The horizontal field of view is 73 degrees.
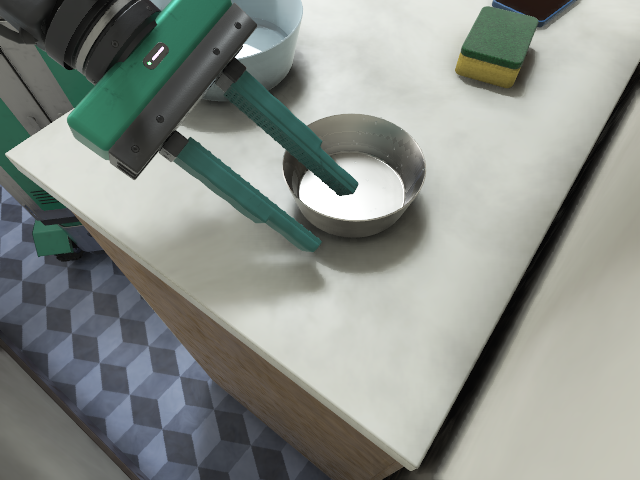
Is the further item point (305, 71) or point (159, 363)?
point (159, 363)

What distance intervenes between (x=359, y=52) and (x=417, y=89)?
90 millimetres

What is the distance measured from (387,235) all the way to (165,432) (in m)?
0.931

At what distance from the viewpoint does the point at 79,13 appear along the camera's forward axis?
236mm

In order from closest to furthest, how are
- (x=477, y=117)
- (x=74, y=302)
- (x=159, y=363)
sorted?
(x=477, y=117), (x=159, y=363), (x=74, y=302)

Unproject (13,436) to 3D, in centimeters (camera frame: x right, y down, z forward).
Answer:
(-45.6, 29.2, 63.9)

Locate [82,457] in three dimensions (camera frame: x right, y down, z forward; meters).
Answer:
(-0.443, 0.406, 0.801)

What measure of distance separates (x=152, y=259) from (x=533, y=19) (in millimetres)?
480

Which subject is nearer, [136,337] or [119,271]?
[136,337]

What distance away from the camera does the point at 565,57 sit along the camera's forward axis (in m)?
0.498

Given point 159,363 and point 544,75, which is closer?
point 544,75

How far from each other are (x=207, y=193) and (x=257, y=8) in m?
0.264

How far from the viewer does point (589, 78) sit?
477 millimetres

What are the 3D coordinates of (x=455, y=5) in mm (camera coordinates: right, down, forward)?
(176, -305, 558)

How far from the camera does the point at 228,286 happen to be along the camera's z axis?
1.123ft

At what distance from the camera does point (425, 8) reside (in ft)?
1.820

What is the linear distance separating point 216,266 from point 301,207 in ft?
0.278

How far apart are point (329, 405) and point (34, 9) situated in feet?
0.983

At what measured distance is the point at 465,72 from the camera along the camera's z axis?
0.474m

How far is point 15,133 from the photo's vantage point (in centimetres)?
84.5

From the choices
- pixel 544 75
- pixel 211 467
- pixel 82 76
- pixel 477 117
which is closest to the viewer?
pixel 477 117

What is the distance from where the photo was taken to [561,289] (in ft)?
0.830

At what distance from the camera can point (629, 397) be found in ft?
0.352
